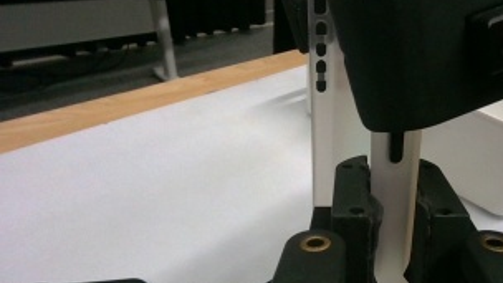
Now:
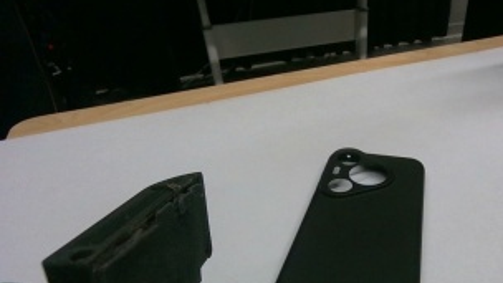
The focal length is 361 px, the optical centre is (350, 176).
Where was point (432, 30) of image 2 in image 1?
[249, 18]
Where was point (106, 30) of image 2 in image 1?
out of view
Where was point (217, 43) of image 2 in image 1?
out of view
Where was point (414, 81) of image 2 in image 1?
[173, 132]
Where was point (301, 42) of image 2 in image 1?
[81, 35]
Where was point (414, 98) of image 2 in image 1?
[168, 160]
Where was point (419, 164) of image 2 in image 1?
out of view
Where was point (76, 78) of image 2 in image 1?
out of view
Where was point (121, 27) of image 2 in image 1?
out of view
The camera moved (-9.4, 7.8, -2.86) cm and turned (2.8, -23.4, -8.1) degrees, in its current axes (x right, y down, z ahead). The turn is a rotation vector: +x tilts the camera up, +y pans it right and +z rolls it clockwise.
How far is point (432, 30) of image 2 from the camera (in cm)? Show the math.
In image 1: (249, 18)
Lens distortion: small
Without the rotation = (249, 18) rotated by (-2.8, 23.4, 8.1) degrees = (420, 39)
Shift in x = 420 - 432 = -12 px
Pixels from centre = 420 - 350 = 70 px
Depth = (focal length · move right - pixels from centre · move ahead) / shift = (361 · (-9.4) - 70 · (-2.86)) / (-12) = (-3393.4 - (-200.2)) / (-12) = -3193.2 / (-12) = 266.1 cm
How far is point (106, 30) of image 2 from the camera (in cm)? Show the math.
In image 1: out of view, so can't triangulate
Depth by eye ≈ 151.2 cm
